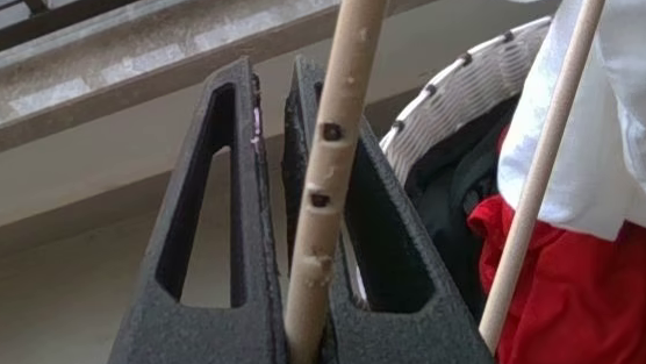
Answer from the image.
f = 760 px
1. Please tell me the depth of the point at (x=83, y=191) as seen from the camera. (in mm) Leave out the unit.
969
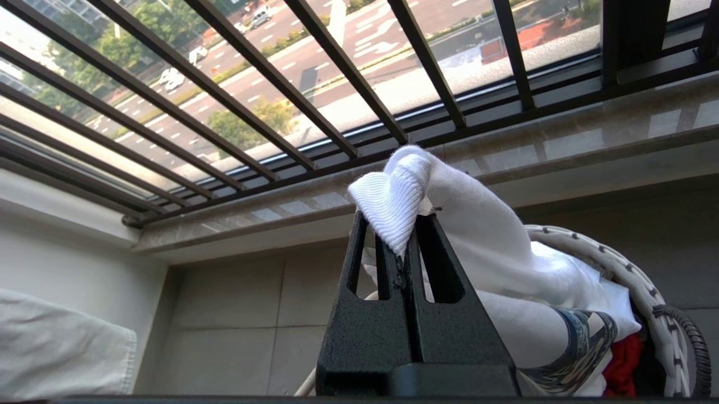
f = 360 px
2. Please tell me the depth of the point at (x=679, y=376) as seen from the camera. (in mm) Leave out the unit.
387
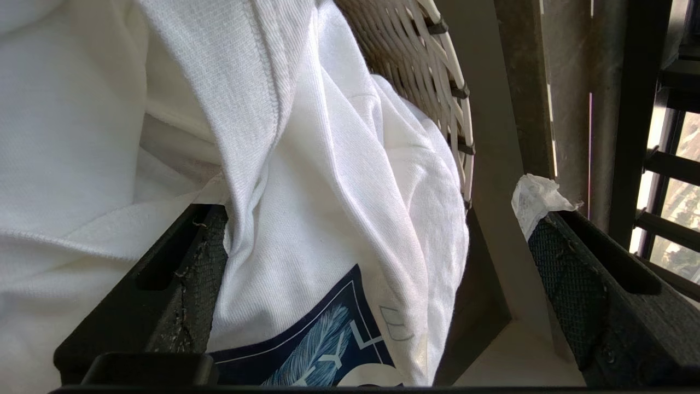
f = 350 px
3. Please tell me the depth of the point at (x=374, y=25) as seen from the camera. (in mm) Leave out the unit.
207
